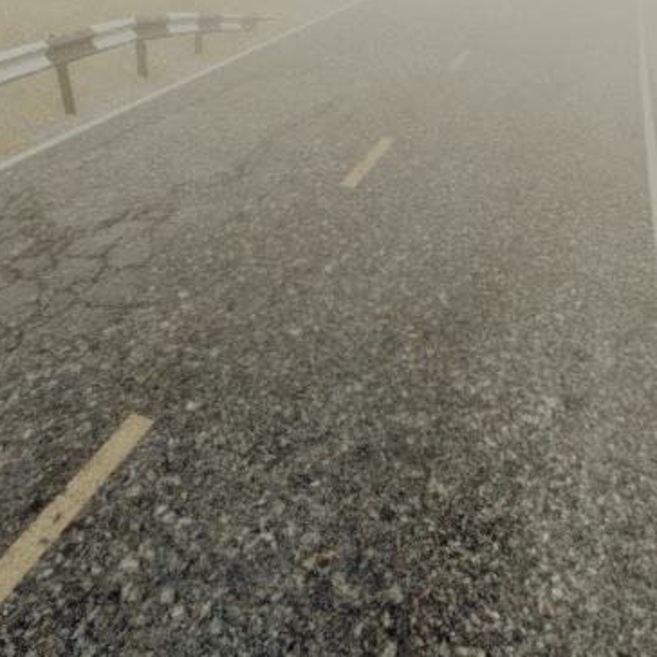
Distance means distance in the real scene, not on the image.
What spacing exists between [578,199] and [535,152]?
1.39 meters

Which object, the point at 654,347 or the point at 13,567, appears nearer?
the point at 13,567

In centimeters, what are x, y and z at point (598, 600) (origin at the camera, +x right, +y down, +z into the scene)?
(154, 155, 309)

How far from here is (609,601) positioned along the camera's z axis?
309cm

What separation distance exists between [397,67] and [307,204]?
600 cm

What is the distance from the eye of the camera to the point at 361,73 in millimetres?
10724

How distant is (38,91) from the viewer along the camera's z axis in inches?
351

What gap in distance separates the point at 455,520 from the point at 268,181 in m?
4.70

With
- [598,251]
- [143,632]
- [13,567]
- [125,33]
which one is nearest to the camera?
[143,632]

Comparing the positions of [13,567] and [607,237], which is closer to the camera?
[13,567]

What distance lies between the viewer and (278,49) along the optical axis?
11727mm

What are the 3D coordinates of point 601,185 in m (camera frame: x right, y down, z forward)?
(3.66, -1.86, 7.94)

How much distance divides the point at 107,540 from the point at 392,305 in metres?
3.03

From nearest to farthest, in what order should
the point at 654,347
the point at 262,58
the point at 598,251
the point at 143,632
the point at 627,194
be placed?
the point at 143,632, the point at 654,347, the point at 598,251, the point at 627,194, the point at 262,58

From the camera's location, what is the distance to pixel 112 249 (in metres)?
5.43

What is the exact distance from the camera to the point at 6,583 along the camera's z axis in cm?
281

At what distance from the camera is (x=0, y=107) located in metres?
8.63

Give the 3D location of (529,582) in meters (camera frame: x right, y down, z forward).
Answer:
(1.16, 1.46, 3.12)

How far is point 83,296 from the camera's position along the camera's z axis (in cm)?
482

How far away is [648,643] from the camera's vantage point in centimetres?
292

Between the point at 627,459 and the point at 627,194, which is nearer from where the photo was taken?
the point at 627,459

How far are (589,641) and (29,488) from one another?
3.24 metres

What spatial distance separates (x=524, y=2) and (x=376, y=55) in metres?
8.92
